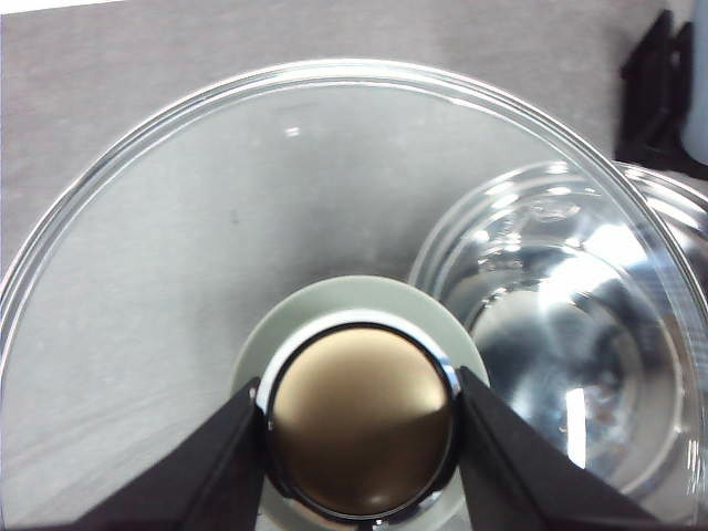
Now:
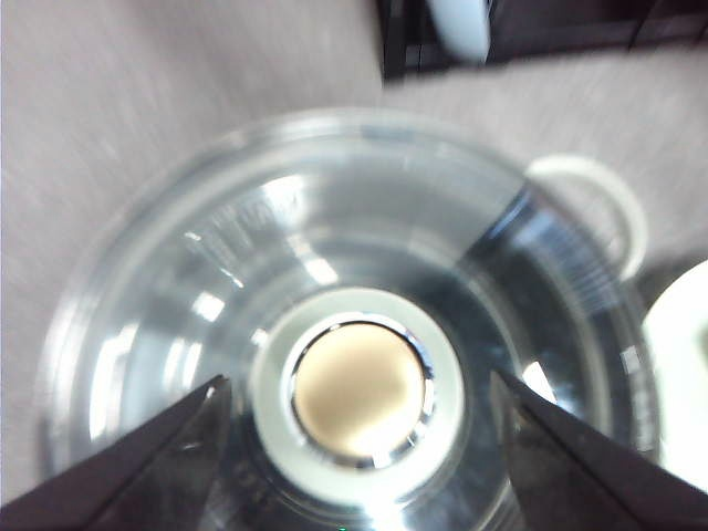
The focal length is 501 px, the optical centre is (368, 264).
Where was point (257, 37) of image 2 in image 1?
[529, 95]
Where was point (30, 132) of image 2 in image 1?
[350, 109]
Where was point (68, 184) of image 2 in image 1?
[366, 153]
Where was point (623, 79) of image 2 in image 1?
out of view
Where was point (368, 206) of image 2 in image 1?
hidden
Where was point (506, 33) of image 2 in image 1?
out of view
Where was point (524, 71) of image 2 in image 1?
out of view
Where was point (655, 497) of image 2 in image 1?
on the gripper
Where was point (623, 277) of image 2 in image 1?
out of view
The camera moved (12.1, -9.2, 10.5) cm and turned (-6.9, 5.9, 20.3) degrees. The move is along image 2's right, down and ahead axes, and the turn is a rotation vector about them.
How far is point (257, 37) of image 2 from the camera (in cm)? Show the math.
Same point in image 1: (529, 95)
Lens distortion: small
Without the rotation = (529, 95) rotated by (6.9, -5.9, -20.3) degrees = (401, -9)
Shift in x = 401 - 257 = 144 px
Pixels from centre = 401 - 368 = 33 px
Depth = (focal length · move right - pixels from centre · move ahead) / shift = (501 · 12.1 - 33 · 10.5) / 144 = (6062.1 - 346.5) / 144 = 5715.6 / 144 = 39.7 cm
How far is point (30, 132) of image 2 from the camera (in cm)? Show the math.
Same point in image 1: (350, 109)
Lens distortion: small
Without the rotation = (350, 109) rotated by (6.9, -5.9, -20.3) degrees = (230, 65)
Shift in x = 230 - 30 = 200 px
Pixels from centre = 230 - 368 = -138 px
Depth = (focal length · move right - pixels from centre · move ahead) / shift = (501 · 12.1 - (-138) · 10.5) / 200 = (6062.1 - (-1449)) / 200 = 7511.1 / 200 = 37.6 cm
